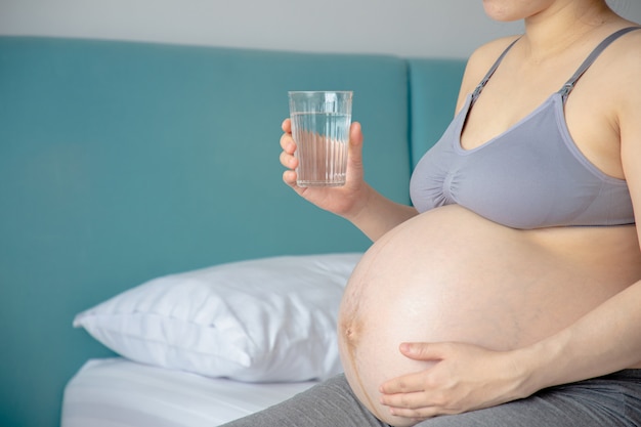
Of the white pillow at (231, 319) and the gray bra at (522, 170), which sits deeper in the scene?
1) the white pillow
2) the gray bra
1)

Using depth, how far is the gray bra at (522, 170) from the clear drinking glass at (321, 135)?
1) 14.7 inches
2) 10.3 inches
2)

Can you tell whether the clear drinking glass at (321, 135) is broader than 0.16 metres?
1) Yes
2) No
2)

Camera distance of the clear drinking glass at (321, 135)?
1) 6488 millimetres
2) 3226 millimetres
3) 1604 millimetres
3)

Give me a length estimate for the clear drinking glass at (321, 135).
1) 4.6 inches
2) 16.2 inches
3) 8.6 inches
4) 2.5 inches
1)

